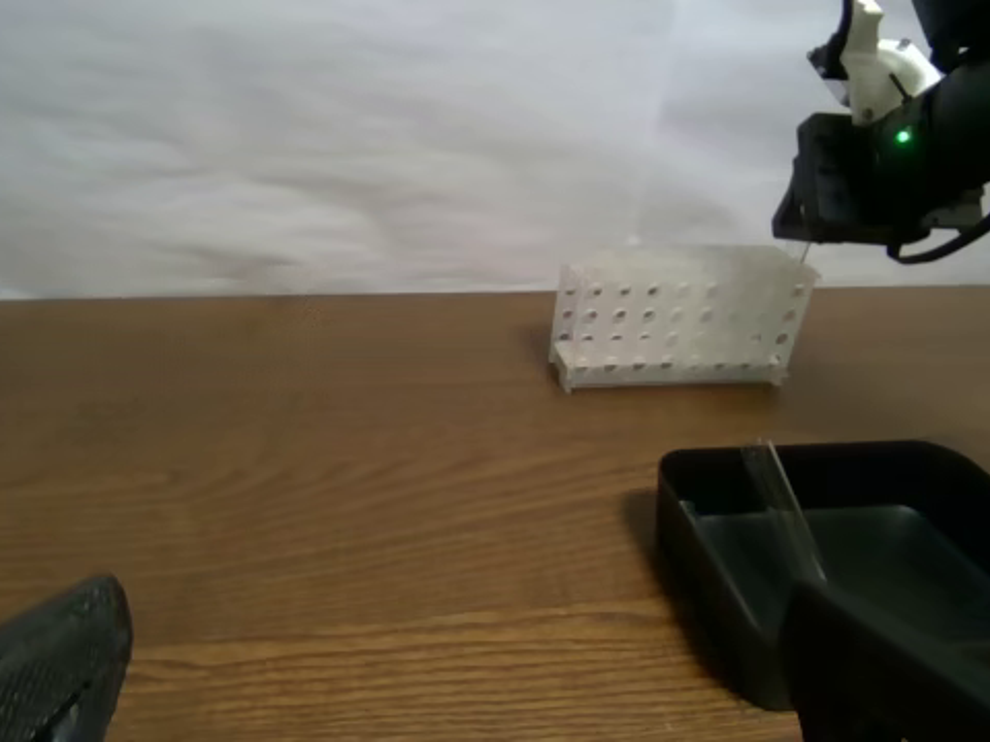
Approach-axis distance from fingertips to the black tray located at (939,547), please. 23 cm
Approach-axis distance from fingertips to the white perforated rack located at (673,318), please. 39 cm
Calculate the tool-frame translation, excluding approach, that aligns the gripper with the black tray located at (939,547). right 26 cm, down 18 cm
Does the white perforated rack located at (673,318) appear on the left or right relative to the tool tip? right
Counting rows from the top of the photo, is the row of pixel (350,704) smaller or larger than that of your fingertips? larger
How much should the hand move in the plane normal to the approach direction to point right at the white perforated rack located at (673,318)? right 14 cm, down 11 cm
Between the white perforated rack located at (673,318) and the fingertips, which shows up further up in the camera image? the white perforated rack located at (673,318)
